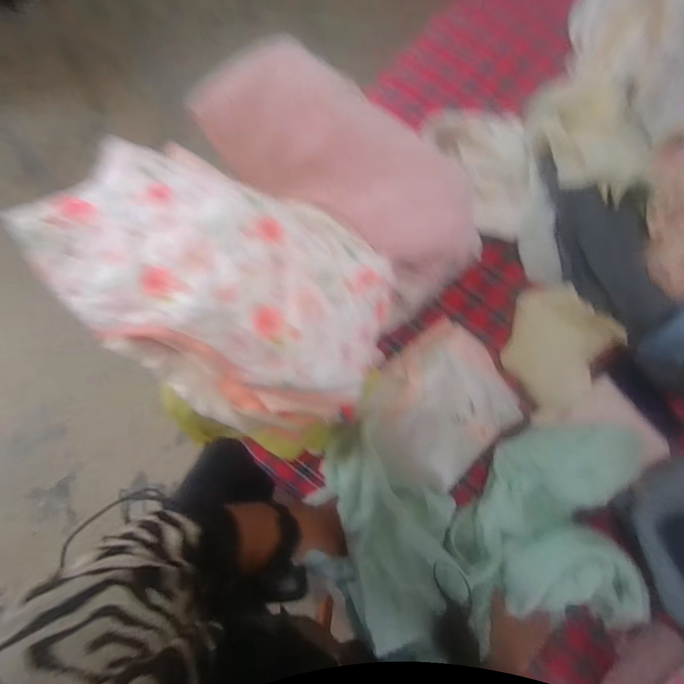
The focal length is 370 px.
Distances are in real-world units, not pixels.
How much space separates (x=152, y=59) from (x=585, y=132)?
1464 mm

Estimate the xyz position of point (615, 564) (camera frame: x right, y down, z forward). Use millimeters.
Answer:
(399, 325, 538)

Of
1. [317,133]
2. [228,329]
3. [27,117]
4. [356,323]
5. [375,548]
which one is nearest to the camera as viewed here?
[228,329]

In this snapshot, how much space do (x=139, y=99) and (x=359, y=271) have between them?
145.4 cm

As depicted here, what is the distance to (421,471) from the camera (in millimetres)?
534

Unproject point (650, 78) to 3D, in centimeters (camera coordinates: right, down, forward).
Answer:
(53.4, -45.6, 63.9)

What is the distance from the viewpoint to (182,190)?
367mm

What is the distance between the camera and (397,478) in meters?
0.53

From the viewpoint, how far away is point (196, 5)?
132.7 centimetres

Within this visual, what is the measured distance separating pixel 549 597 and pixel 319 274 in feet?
1.74

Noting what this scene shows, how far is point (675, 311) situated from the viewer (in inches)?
22.75

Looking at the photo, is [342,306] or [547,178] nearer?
[342,306]

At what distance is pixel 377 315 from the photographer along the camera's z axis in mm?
405

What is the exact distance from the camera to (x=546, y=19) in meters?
0.68

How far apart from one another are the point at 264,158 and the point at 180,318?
0.25 meters

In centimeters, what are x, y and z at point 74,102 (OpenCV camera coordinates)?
(-94.0, -84.3, 129.8)

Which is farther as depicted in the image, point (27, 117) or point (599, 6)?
point (27, 117)

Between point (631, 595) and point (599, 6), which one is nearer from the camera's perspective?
point (631, 595)

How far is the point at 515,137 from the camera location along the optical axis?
60.3 centimetres

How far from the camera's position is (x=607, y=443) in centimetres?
50.8

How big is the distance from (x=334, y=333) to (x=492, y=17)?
73.3 centimetres

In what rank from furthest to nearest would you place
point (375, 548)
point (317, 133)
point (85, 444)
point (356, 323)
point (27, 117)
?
point (27, 117) → point (85, 444) → point (375, 548) → point (317, 133) → point (356, 323)

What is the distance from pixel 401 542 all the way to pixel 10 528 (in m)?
1.17
